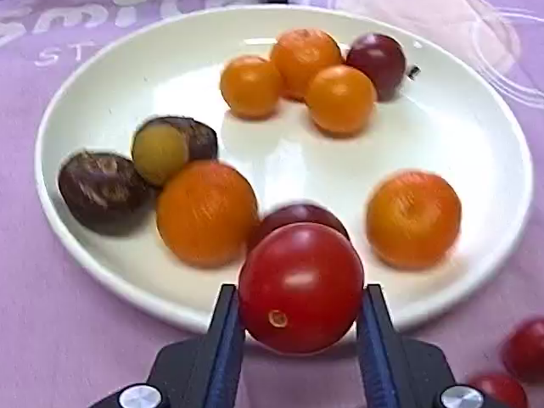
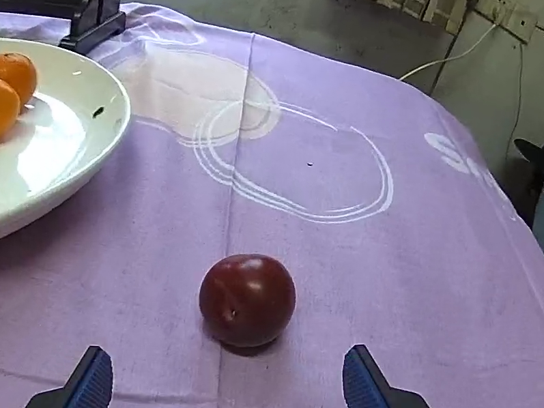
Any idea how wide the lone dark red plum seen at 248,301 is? 1.5 in.
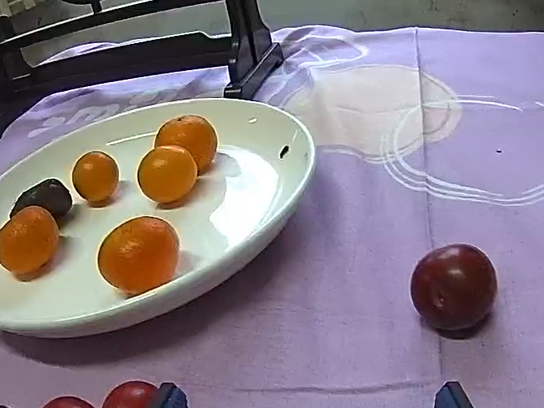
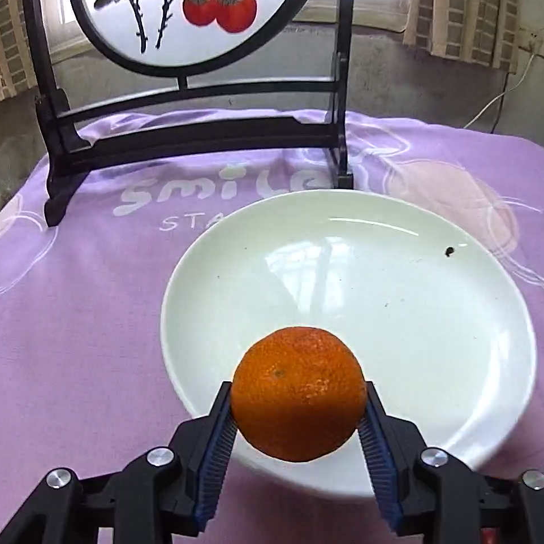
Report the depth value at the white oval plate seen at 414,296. 10.2 in.
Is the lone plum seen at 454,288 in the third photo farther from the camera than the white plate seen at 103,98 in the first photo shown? No.
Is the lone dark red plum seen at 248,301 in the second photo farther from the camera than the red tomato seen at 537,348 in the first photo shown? No.
